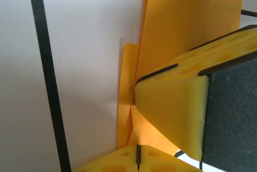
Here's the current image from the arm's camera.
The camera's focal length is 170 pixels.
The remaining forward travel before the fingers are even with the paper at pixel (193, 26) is 4.8 cm.
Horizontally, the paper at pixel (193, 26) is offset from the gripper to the right.
